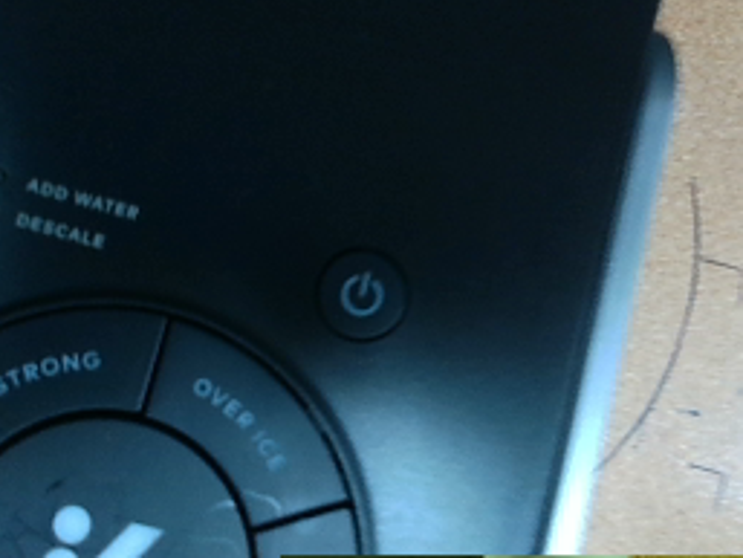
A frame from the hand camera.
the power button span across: 0.011m
